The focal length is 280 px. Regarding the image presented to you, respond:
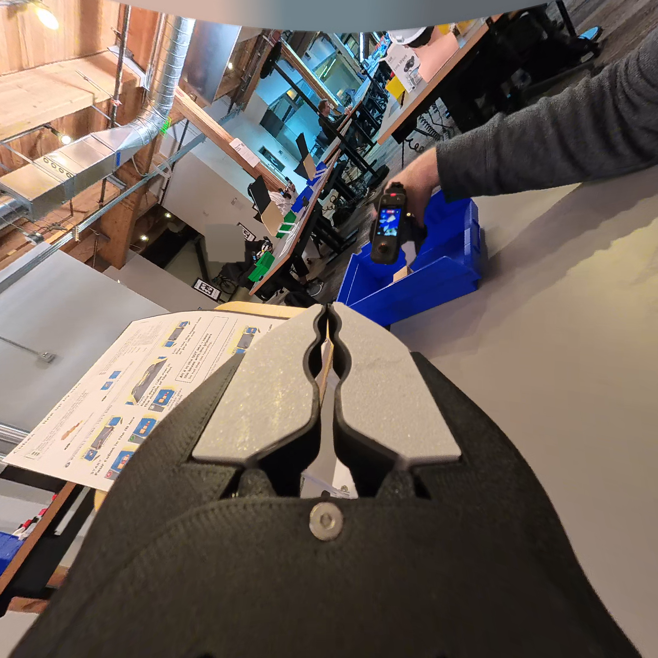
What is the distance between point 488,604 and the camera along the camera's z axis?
4.0cm

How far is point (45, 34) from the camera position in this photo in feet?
8.524

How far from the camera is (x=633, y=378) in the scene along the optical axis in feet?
0.853

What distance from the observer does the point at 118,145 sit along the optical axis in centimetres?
317.4

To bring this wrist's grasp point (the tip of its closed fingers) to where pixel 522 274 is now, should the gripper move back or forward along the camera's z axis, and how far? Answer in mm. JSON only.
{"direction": "forward", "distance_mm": 273}

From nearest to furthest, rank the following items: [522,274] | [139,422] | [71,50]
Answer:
[139,422] → [522,274] → [71,50]

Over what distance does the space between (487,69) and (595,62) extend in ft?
2.912

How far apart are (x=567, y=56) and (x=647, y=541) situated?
2689 mm

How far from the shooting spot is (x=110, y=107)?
3.515 meters

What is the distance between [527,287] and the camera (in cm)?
39.7

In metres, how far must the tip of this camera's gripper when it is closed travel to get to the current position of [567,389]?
0.306

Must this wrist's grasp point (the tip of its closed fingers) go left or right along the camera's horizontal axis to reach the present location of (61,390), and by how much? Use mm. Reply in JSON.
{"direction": "left", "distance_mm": 3248}

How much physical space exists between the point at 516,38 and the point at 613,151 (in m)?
1.790

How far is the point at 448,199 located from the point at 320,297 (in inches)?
109.94

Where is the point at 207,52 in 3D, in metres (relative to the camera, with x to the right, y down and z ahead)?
(-1.544, -3.503, 3.499)

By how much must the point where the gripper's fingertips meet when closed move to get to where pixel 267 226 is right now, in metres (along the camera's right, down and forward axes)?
(-0.592, -0.968, 2.499)

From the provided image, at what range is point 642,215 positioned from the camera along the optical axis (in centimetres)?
32.9

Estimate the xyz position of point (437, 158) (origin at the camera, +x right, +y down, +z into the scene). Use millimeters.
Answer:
(170, -268, 433)

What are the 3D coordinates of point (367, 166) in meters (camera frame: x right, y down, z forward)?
(0.545, -2.295, 3.904)

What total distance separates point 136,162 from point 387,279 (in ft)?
18.520

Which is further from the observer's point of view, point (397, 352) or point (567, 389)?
point (567, 389)

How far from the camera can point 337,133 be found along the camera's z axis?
379.8cm

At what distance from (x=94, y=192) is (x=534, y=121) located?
6.123 m

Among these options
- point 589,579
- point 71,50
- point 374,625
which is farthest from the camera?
point 71,50

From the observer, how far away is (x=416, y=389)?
0.080 m

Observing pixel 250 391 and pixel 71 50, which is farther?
pixel 71 50

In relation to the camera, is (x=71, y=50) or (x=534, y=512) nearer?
(x=534, y=512)
